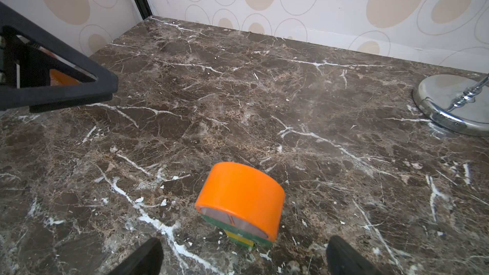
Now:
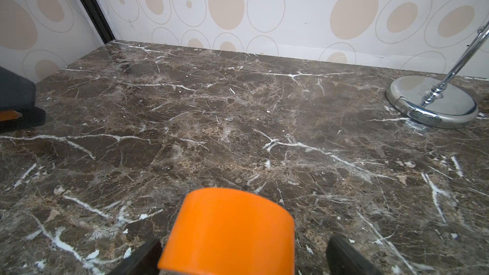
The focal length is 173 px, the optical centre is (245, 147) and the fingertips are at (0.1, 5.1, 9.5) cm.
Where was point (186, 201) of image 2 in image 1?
[212, 170]
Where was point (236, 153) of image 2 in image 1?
[253, 136]
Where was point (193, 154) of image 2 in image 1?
[216, 133]
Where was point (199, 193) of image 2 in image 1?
[221, 165]
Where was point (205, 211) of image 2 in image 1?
[225, 177]
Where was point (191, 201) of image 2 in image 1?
[215, 169]
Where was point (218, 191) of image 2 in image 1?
[236, 165]
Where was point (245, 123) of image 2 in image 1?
[264, 109]
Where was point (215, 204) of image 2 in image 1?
[232, 173]
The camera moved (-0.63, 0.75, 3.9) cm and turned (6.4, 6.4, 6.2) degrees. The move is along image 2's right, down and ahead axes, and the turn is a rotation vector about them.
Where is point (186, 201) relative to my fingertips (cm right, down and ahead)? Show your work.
Same point in image 1: (212, 170)
Lens distortion: small
Without the rotation = (212, 170) rotated by (-6.4, -6.4, -6.2) degrees = (194, 196)
Parallax in x = 194 - 186 = 8 px, too small to triangulate
Estimated depth ≈ 8.7 cm
Right of the camera = (x - centre x) × depth / focal length = (186 - 245) × 8.7 / 173 = -3.0 cm
Down from the camera = (y - centre y) × depth / focal length = (201 - 147) × 8.7 / 173 = 2.7 cm
From the fingertips = (right, down, depth) - fingertips = (-3.0, 2.7, 8.7) - (0.1, 5.1, 9.5) = (-3.1, -2.4, -0.8) cm
Between the fingers? no
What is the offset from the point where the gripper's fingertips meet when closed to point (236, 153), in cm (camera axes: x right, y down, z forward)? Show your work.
Same point in image 1: (253, 136)
Lens distortion: small
Without the rotation = (253, 136) rotated by (-6.4, -6.4, -6.2) degrees = (233, 156)
Parallax in x = 233 - 236 = -3 px, too small to triangulate
Estimated depth ≈ 28.5 cm
Right of the camera ≈ -1.3 cm
Down from the camera ≈ 0.9 cm
From the fingertips = (right, down, depth) - fingertips = (-1.3, 0.9, 28.5) - (0.1, 5.1, 9.5) = (-1.4, -4.2, 19.0) cm
Between the fingers? no
